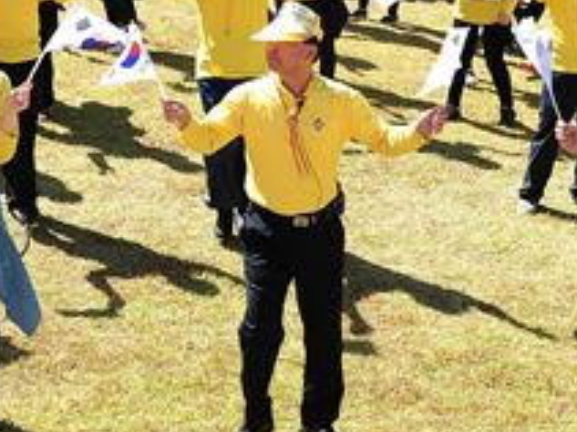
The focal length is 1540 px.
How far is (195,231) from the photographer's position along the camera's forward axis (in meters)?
9.73

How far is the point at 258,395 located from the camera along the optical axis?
667 centimetres

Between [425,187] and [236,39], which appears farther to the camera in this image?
[425,187]

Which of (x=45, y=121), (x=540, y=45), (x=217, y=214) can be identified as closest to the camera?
(x=540, y=45)

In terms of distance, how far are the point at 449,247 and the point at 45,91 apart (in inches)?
141

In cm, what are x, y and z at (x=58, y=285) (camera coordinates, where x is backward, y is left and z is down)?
(-873, 131, 40)

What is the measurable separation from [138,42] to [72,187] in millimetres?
3021

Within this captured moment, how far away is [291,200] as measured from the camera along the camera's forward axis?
627cm

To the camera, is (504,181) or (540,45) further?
(504,181)

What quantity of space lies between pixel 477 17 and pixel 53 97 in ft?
11.3

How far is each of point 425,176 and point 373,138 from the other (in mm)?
4767

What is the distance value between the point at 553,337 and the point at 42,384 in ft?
9.08

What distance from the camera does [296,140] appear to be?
6211 millimetres

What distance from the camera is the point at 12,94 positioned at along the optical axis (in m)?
6.62

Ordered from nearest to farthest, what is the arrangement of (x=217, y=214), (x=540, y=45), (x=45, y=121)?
(x=540, y=45), (x=217, y=214), (x=45, y=121)

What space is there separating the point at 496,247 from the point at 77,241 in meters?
2.61

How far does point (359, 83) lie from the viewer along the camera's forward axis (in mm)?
13749

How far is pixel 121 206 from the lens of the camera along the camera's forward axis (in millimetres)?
10140

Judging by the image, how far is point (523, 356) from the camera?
8091 mm

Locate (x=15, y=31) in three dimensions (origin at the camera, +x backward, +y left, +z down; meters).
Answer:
(-9.07, 1.63, -1.10)

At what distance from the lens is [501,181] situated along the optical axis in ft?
36.5

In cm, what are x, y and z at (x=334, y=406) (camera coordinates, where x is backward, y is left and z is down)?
(-683, -20, 83)
